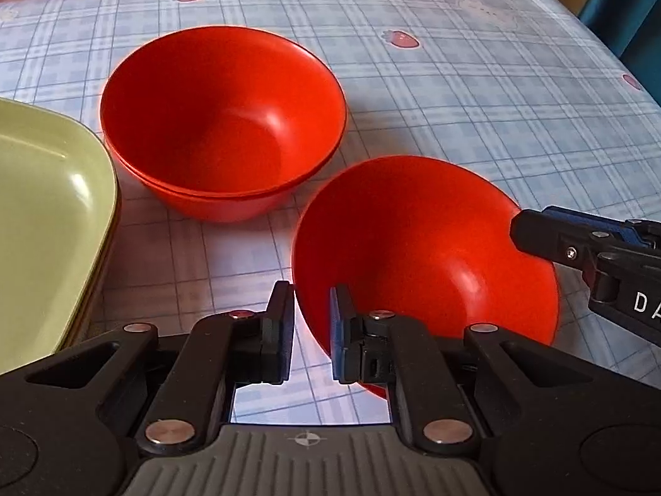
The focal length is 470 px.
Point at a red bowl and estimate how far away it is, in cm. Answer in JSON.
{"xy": [214, 112], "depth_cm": 27.7}
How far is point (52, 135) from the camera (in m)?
0.219
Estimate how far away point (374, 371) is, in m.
0.103
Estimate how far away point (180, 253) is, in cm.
23.1
